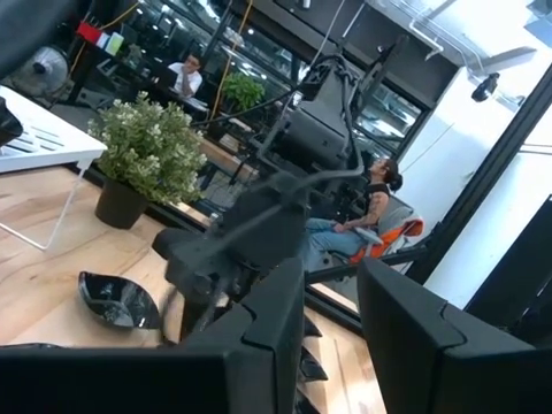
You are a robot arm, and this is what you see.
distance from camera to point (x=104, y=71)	12.3 ft
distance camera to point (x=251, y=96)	6.8 ft
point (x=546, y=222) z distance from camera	8.3 ft
